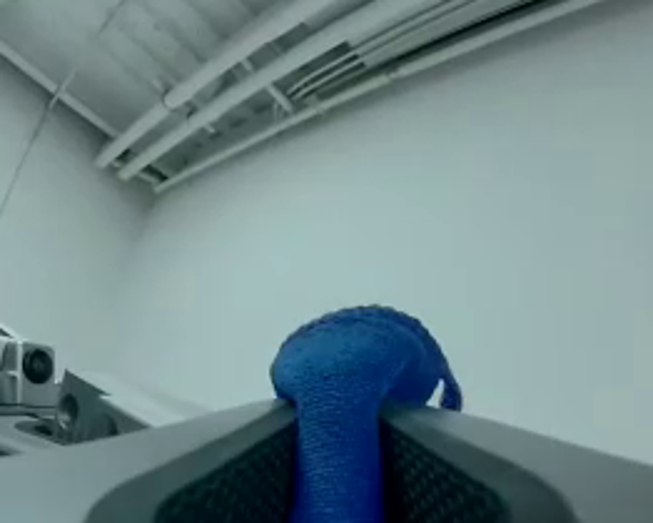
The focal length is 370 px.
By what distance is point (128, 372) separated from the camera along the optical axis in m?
1.851

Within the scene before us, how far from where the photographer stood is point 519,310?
32.79 inches

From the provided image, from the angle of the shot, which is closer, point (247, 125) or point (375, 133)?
point (375, 133)

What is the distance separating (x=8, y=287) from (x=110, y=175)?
102.8 cm

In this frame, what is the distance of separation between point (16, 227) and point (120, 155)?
843 millimetres

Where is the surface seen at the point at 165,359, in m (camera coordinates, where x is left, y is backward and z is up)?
(0.741, -1.669, -0.463)

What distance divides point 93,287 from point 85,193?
63.6 cm

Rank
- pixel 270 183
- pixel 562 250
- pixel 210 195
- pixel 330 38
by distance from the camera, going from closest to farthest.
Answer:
pixel 562 250
pixel 330 38
pixel 270 183
pixel 210 195

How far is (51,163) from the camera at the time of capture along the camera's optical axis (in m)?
2.104

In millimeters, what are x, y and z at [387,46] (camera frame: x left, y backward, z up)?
(-255, -1419, 912)

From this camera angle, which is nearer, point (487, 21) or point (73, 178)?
point (487, 21)

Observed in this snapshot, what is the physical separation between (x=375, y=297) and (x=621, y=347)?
66.2 cm

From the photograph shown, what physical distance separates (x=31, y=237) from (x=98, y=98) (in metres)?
1.052

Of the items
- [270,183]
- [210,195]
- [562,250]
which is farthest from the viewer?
[210,195]

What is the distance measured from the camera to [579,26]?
102.6 centimetres

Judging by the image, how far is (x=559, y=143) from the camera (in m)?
0.934

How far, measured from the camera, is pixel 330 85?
1658 mm

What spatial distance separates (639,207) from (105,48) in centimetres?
265.0

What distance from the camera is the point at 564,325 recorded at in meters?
0.751

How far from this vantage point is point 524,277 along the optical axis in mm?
856

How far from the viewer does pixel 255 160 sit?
1.947 meters

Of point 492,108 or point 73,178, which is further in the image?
point 73,178

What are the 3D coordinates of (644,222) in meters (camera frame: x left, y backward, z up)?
(-0.746, -0.713, 0.073)
